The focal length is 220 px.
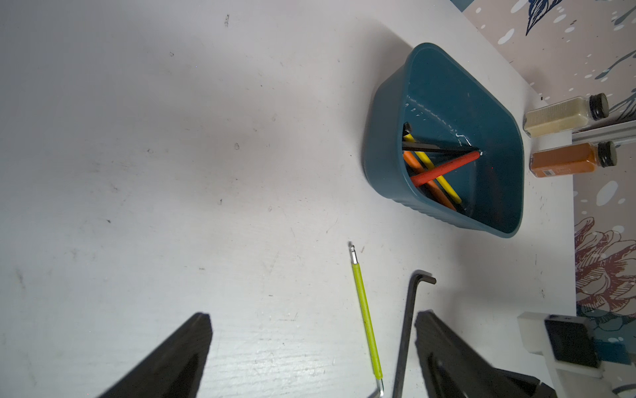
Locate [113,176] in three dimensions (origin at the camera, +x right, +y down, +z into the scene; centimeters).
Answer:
(-14.3, -1.2, 15.9)

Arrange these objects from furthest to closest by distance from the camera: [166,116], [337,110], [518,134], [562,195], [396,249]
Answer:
[562,195], [518,134], [396,249], [337,110], [166,116]

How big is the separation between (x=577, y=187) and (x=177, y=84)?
0.974 meters

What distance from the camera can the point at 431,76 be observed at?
262 millimetres

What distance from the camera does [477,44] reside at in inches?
16.47

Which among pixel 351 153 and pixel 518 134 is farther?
pixel 518 134

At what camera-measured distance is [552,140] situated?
0.552 metres

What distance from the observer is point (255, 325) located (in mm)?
196

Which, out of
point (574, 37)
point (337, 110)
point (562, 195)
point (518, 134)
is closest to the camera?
point (337, 110)

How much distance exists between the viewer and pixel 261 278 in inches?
7.93

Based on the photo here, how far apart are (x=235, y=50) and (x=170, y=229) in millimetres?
158

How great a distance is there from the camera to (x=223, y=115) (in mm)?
197

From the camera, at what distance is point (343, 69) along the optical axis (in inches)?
10.36

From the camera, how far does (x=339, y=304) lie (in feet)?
0.776

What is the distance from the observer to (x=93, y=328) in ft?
0.487

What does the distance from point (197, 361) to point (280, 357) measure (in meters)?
0.145

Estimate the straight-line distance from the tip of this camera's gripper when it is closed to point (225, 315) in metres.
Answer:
0.125

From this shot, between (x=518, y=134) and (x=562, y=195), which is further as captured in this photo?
(x=562, y=195)

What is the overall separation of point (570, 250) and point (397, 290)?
0.605m

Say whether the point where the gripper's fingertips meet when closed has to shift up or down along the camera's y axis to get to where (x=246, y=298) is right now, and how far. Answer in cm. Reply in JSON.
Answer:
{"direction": "down", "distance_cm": 3.4}

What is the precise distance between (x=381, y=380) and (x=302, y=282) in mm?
148

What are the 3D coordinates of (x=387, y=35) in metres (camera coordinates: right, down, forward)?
(0.100, -0.202, 0.304)

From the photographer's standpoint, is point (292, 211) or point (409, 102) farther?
point (409, 102)

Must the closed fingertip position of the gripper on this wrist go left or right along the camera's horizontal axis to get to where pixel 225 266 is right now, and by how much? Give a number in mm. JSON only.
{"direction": "left", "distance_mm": 75}

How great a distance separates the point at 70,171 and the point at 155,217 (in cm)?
5.7

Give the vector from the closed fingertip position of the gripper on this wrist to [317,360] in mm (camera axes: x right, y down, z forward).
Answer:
(4, 103, 126)

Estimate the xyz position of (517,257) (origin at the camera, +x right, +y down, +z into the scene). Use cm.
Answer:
(39.1, 11.3, 42.7)
